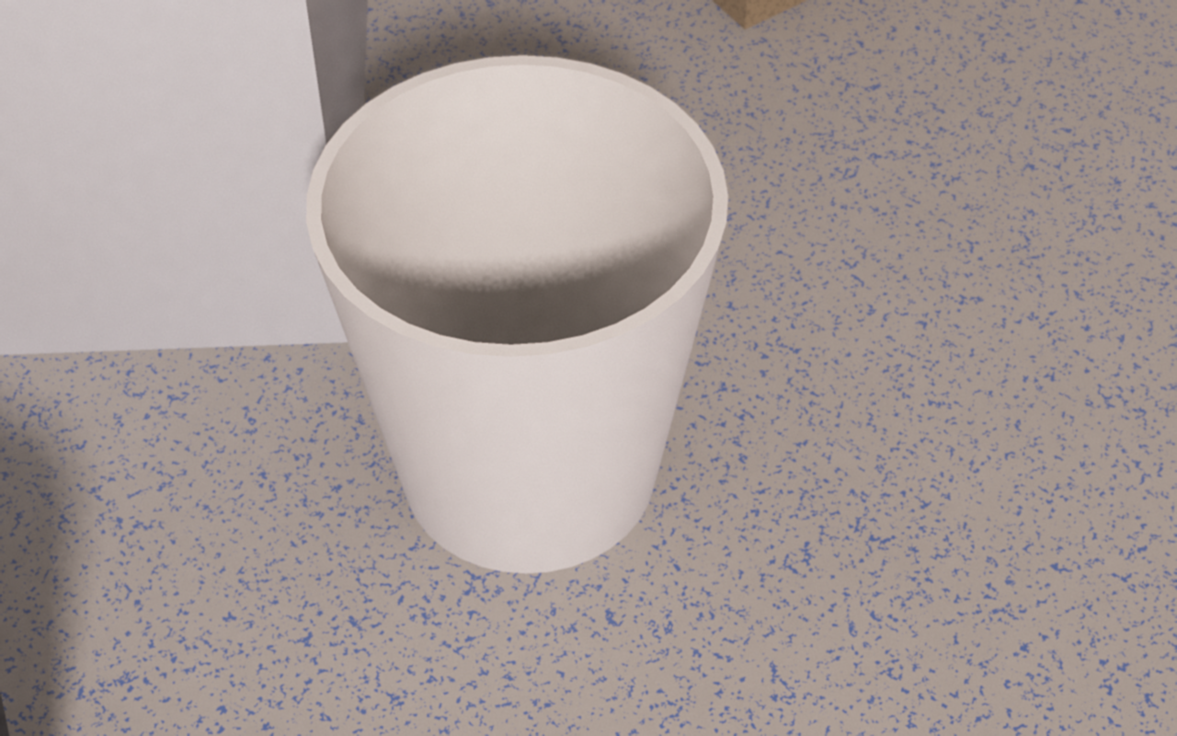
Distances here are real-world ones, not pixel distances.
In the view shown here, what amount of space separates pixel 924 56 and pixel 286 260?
203 millimetres

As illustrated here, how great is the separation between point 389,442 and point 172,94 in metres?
0.090

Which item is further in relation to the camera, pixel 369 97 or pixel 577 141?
pixel 369 97

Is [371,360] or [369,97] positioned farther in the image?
[369,97]

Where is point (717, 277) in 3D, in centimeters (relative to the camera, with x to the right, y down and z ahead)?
(3.4, -2.4, 52.8)

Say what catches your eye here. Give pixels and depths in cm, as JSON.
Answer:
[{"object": "cup", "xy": [514, 258], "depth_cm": 47.9}]

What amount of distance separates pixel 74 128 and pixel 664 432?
0.148 meters

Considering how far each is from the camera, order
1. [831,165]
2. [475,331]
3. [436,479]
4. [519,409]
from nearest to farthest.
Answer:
1. [519,409]
2. [436,479]
3. [475,331]
4. [831,165]

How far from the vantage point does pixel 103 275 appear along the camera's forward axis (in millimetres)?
492

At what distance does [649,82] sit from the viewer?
22.70 inches

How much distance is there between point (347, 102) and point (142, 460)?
105 millimetres

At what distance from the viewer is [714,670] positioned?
45.2 centimetres

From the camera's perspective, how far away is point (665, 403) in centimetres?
43.6

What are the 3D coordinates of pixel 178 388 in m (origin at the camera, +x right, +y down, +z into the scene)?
(-0.102, 0.005, 0.505)

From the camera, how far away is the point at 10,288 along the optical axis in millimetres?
494

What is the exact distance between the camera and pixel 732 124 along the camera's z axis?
56.5 centimetres

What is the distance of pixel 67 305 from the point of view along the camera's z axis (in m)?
0.500

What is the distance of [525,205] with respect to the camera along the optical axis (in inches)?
18.47
